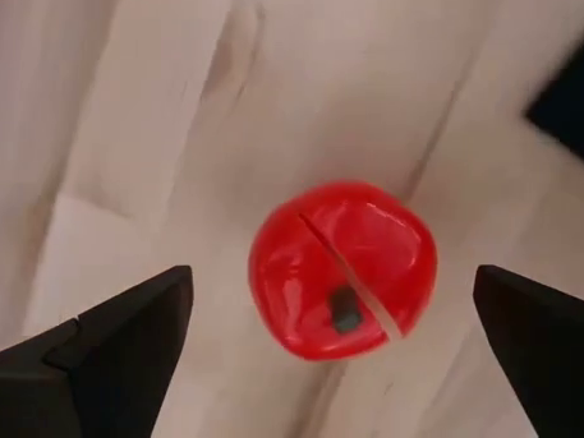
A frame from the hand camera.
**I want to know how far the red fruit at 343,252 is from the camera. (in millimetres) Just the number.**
124

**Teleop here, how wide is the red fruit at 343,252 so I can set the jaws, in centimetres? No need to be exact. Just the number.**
6

